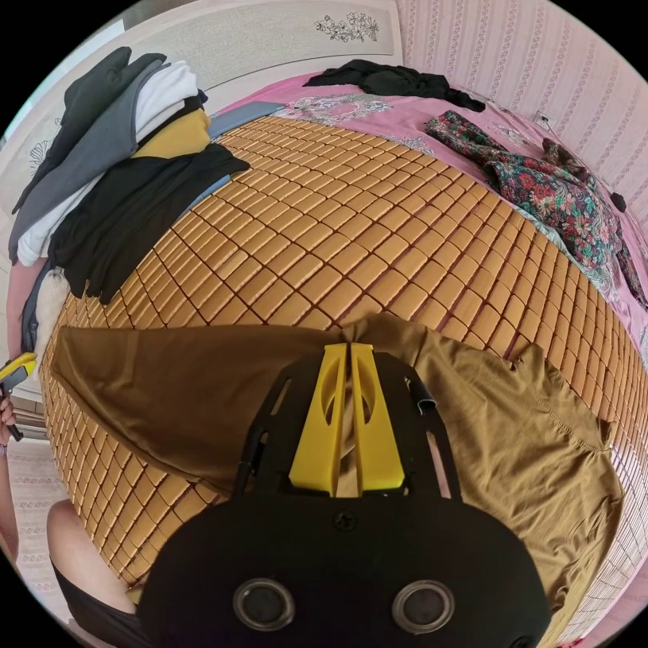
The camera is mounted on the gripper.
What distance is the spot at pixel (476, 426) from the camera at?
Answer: 151 millimetres or so.
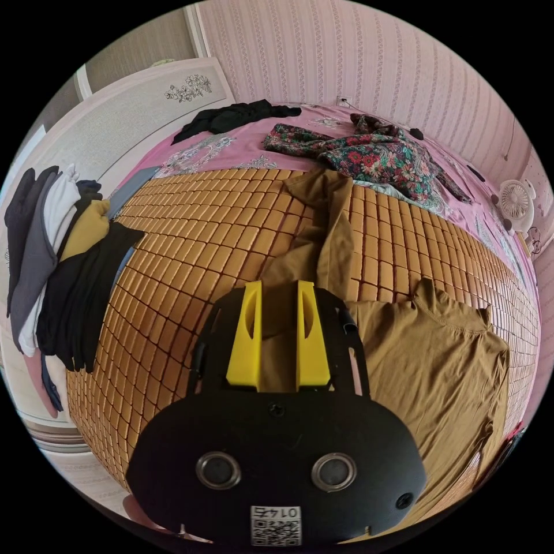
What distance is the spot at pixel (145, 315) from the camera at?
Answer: 193 millimetres or so.
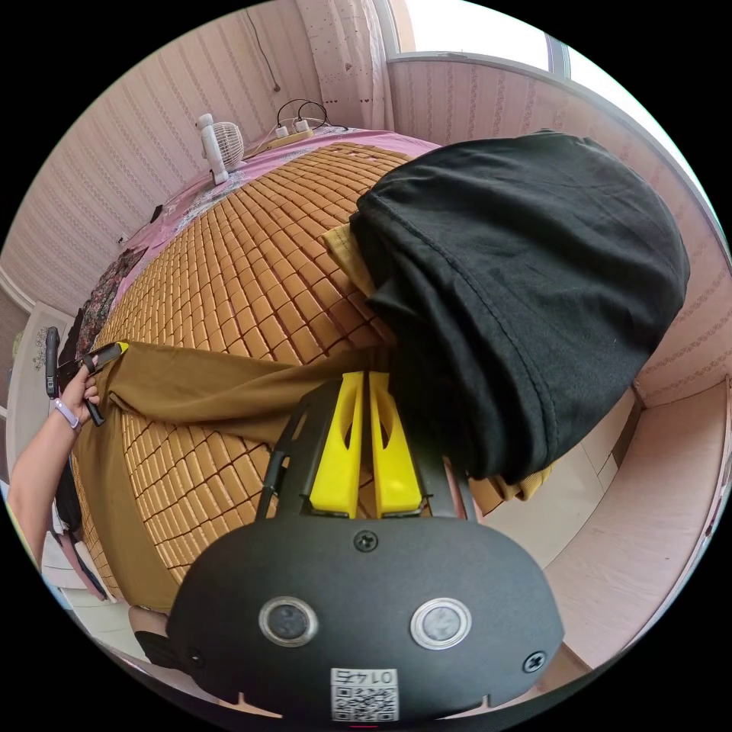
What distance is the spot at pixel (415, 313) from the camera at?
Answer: 91 millimetres or so.
